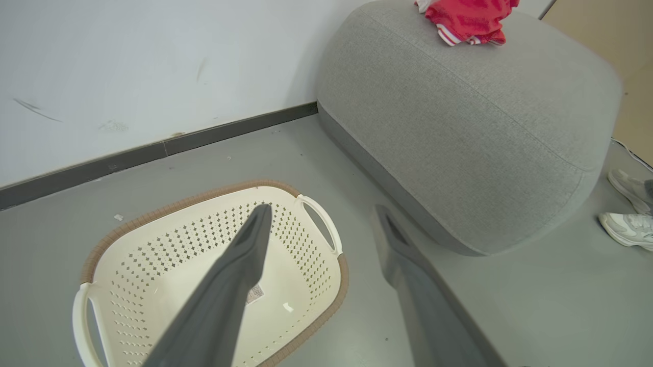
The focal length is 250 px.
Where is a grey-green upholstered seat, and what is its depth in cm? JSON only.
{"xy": [459, 127], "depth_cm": 39.5}
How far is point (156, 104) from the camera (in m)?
0.448
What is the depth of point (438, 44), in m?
0.409
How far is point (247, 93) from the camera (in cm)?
56.0
